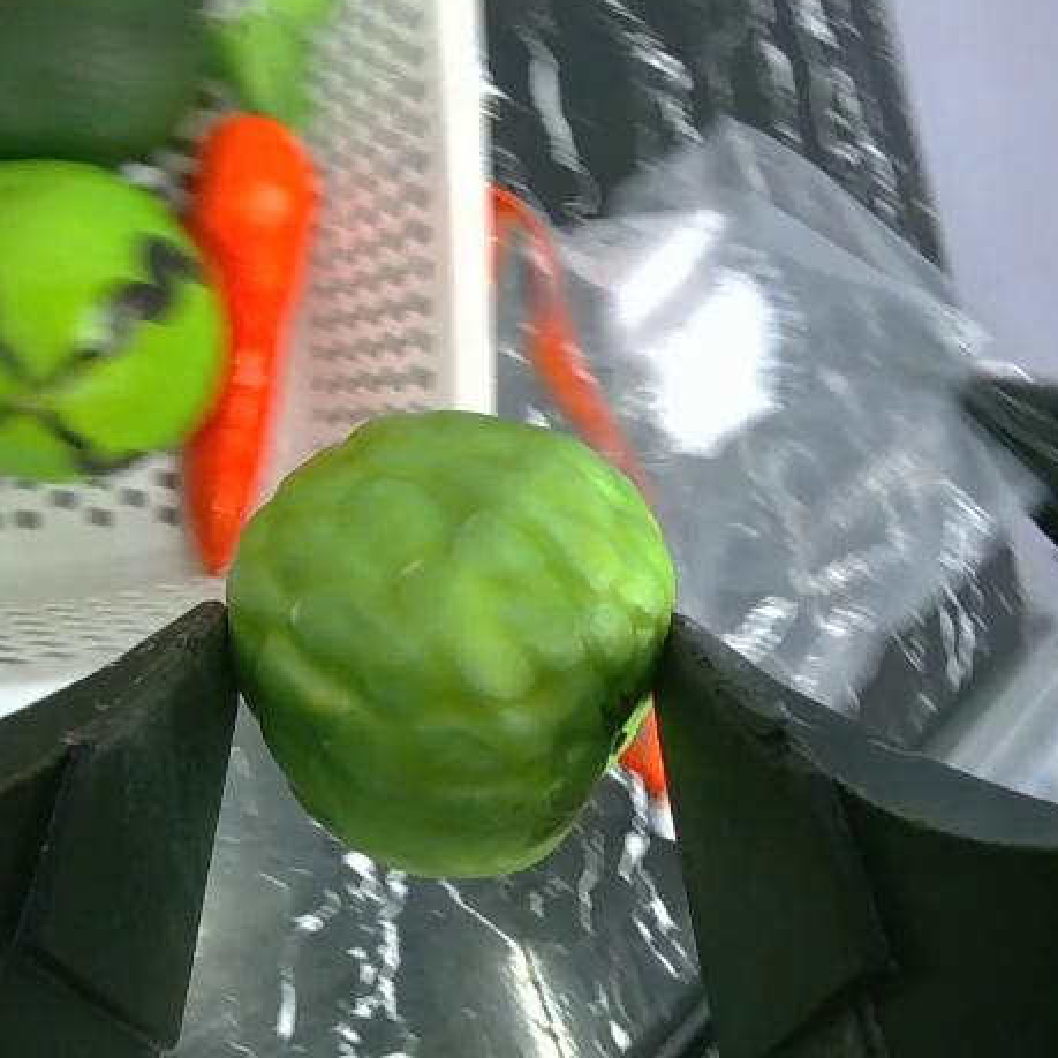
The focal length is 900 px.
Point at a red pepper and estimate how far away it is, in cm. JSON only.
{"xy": [254, 210], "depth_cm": 27.9}
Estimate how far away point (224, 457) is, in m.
0.281
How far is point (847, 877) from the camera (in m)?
0.072
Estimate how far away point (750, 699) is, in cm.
10.4
